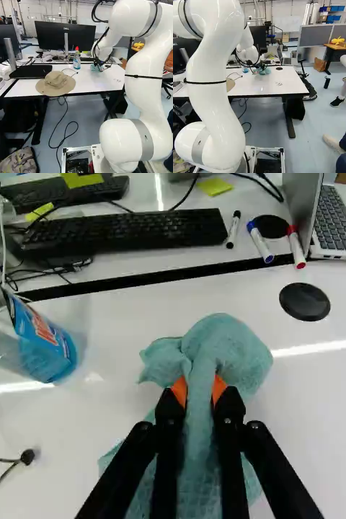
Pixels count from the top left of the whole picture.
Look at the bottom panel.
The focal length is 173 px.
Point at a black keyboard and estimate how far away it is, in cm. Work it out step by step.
Position in the image: (125, 231)
Endpoints: (22, 241), (224, 225)
Apparent span = sqrt((224 - 22)^2 + (241 - 225)^2) = 203 px
Real span: about 42.3 cm
Depth = focal length * real span / apparent span = 173 * 42.3 / 203 = 36.0 cm
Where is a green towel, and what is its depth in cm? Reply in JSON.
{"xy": [227, 346], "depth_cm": 16.9}
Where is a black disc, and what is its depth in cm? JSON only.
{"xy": [304, 300], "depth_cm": 31.4}
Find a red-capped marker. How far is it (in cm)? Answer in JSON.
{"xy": [297, 244], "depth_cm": 34.9}
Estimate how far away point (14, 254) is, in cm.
33.9
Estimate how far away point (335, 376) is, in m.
0.26
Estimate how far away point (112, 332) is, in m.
0.30
